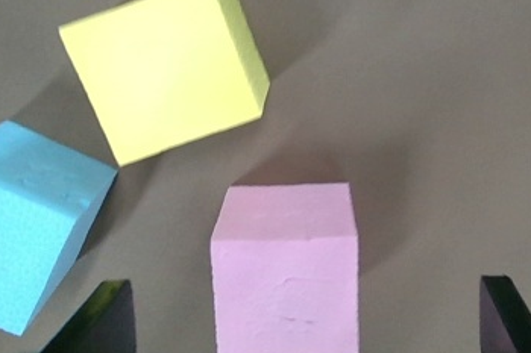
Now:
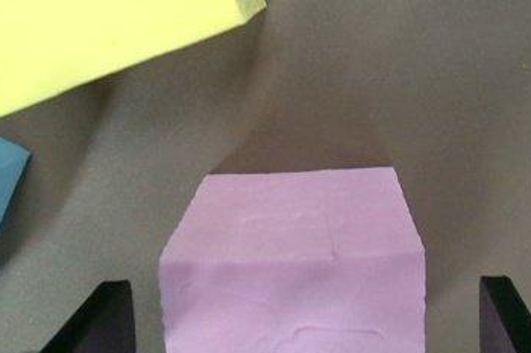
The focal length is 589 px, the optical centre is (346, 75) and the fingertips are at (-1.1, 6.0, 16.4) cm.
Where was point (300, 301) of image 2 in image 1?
[288, 263]
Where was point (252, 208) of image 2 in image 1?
[260, 209]
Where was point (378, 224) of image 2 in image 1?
[334, 220]
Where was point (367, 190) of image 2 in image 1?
[330, 198]
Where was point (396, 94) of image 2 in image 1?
[350, 138]
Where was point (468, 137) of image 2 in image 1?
[395, 164]
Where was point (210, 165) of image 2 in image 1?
[231, 180]
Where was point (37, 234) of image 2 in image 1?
[120, 221]
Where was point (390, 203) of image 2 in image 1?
[343, 207]
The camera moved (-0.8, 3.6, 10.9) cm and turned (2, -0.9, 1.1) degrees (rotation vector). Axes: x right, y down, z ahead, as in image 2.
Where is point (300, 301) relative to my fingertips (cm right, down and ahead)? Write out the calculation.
Same point in image 1: (288, 263)
Lens distortion: small
With the camera's turn undone = (288, 263) rotated by (-2, 0.9, -1.1) degrees = (301, 287)
Shift in y = 287 - 301 = -14 px
Pixels from centre = 287 - 75 = 212 px
Depth = (focal length · move down - pixels from centre · move ahead) / shift = (589 · 3.6 - 212 · 10.9) / (-14) = (2120.4 - 2310.8) / (-14) = -190.4 / (-14) = 13.6 cm
Right of the camera = (x - centre x) · depth / focal length = (300 - 346) · 13.6 / 589 = -1.1 cm
Down from the camera = (y - centre y) · depth / focal length = (301 - 75) · 13.6 / 589 = 5.2 cm
From the fingertips = (right, down, depth) - fingertips = (-1.1, 5.2, 13.6) - (-1.1, 6.0, 16.4) = (0.0, -0.8, -2.8) cm
Between the fingers? maybe
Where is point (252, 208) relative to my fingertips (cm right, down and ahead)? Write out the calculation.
Same point in image 1: (260, 209)
Lens distortion: small
With the camera's turn undone = (260, 209) rotated by (-2, 0.9, -1.1) degrees = (272, 232)
Shift in y = 232 - 208 = 24 px
Pixels from centre = 232 - 75 = 157 px
Depth = (focal length · move down - pixels from centre · move ahead) / shift = (589 · 3.6 - 157 · 10.9) / 24 = (2120.4 - 1711.3) / 24 = 409.1 / 24 = 17.0 cm
Right of the camera = (x - centre x) · depth / focal length = (252 - 346) · 17.0 / 589 = -2.7 cm
Down from the camera = (y - centre y) · depth / focal length = (208 - 75) · 17.0 / 589 = 3.8 cm
From the fingertips = (right, down, depth) - fingertips = (-2.7, 3.8, 17.0) - (-1.1, 6.0, 16.4) = (-1.6, -2.2, 0.6) cm
Between the fingers? no
